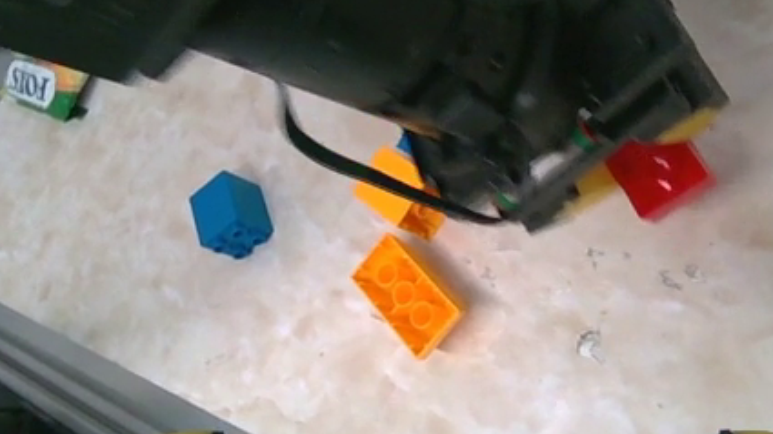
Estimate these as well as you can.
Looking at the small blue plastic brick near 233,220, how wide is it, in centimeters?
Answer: About 4.2 centimeters.
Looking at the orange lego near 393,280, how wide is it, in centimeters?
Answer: About 3.2 centimeters.
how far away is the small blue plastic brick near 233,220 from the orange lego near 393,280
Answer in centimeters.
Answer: About 11.9 centimeters, straight-line.
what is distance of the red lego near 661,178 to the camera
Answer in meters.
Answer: Around 0.288 meters.
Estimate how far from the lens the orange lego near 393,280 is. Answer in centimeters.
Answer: Somewhere near 36.3 centimeters.
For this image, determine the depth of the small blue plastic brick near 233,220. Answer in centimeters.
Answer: Looks like 42.1 centimeters.
